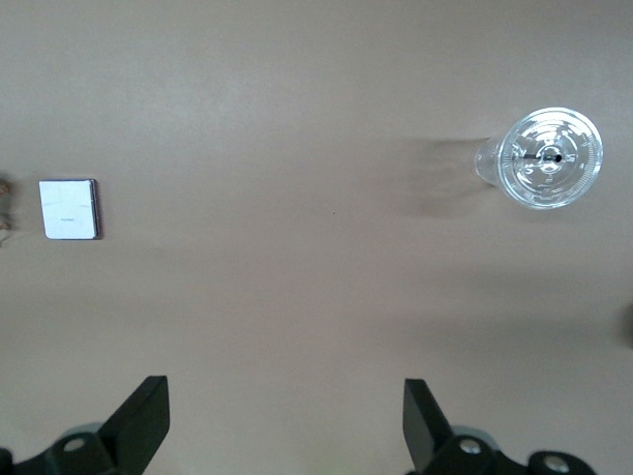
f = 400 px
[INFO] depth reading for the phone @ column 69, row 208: 57.1 cm.
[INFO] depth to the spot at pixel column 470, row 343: 57.7 cm.
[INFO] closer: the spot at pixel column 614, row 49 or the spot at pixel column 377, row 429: The spot at pixel column 614, row 49.
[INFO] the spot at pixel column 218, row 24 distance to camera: 52.8 cm.
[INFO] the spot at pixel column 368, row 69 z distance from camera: 52.4 cm.
